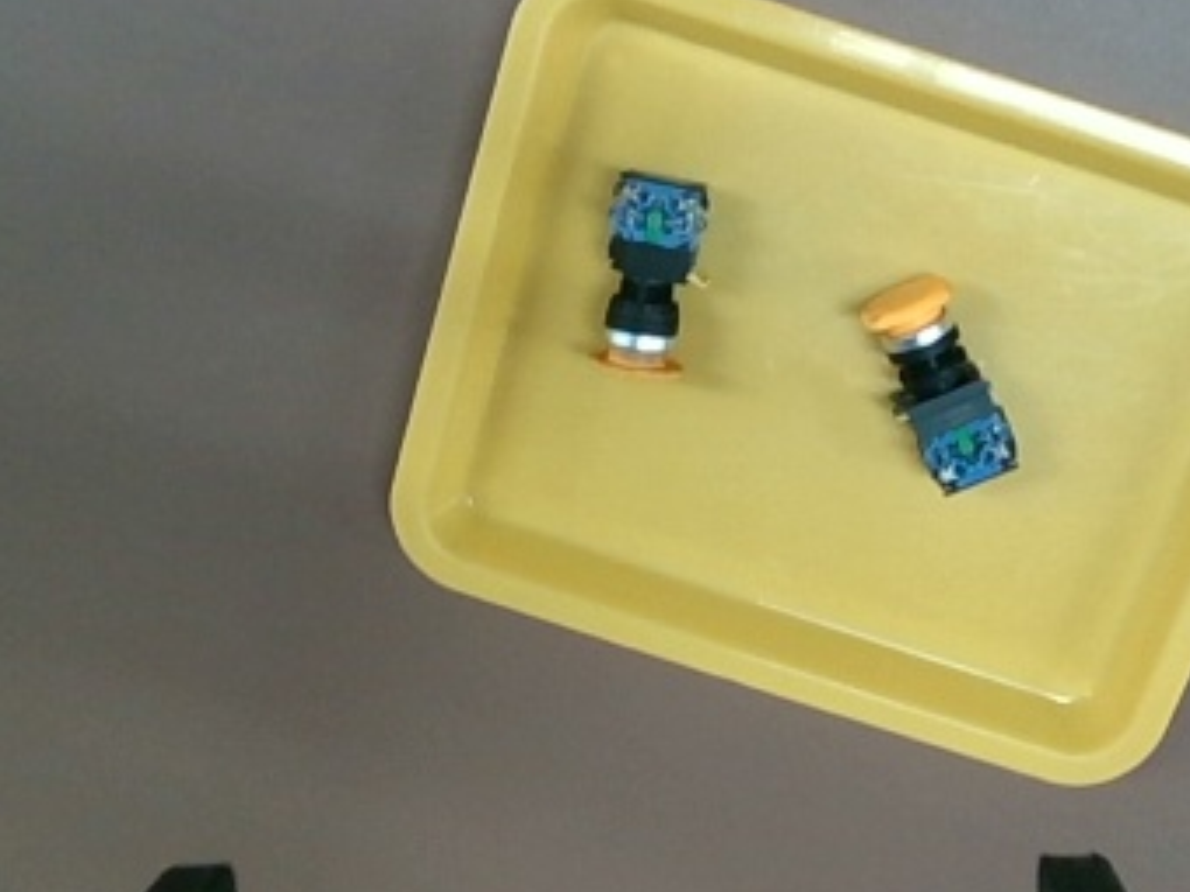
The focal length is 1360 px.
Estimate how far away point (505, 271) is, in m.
0.54
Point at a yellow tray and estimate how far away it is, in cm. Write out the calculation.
Position in the image: (740, 519)
Edges: (763, 686), (964, 67)
Apparent size = sqrt((964 - 763)**2 + (686 - 67)**2) = 651 px
Actual size ~ 26.0 cm
Distance = focal length * actual size / apparent size = 1360 * 26.0 / 651 = 54.3 cm
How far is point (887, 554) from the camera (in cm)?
57.2
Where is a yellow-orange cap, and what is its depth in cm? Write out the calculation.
Position in the image: (904, 309)
Edges: (869, 328), (950, 287)
Apparent size = sqrt((950 - 869)**2 + (328 - 287)**2) = 91 px
Actual size ~ 3.4 cm
Distance = focal length * actual size / apparent size = 1360 * 3.4 / 91 = 50.8 cm
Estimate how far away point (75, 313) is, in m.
0.58
